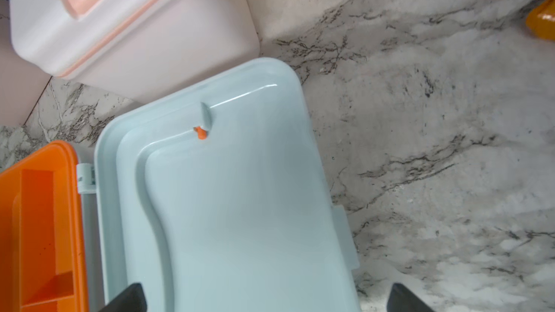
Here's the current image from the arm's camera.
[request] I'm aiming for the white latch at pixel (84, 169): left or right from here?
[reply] Left!
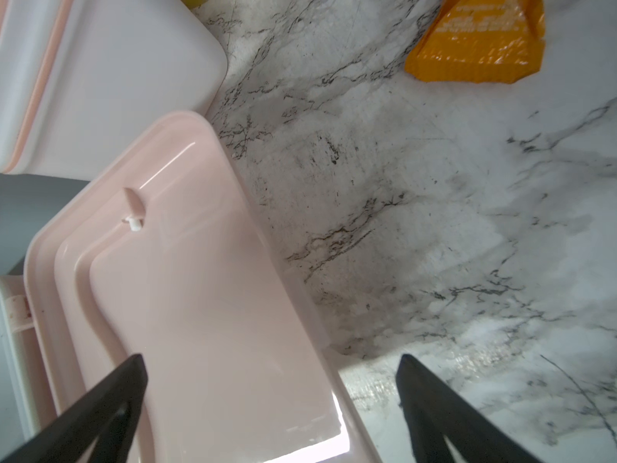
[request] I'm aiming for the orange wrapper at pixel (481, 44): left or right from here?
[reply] Right!
